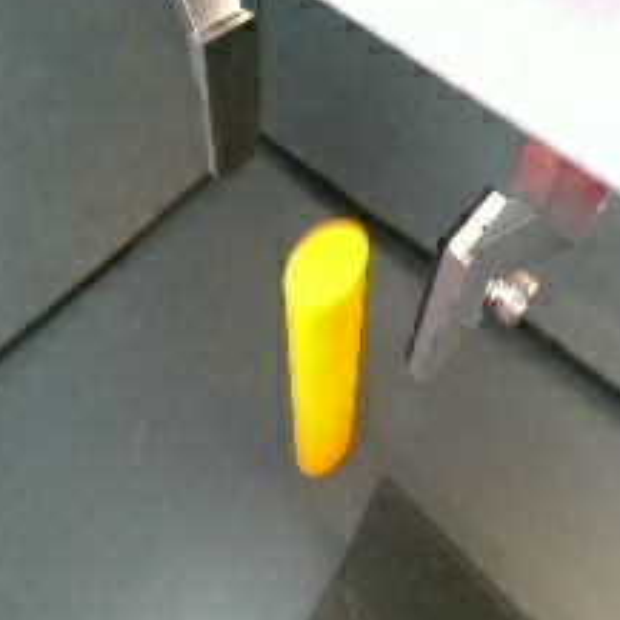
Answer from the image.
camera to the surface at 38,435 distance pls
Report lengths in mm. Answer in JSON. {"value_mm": 234}
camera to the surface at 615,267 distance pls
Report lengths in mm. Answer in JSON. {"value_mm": 233}
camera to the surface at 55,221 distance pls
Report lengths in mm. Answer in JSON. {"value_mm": 272}
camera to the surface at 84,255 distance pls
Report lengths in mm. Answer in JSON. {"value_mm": 282}
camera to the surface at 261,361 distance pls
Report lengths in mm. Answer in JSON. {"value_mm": 256}
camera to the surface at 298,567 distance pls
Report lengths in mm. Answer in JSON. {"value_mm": 201}
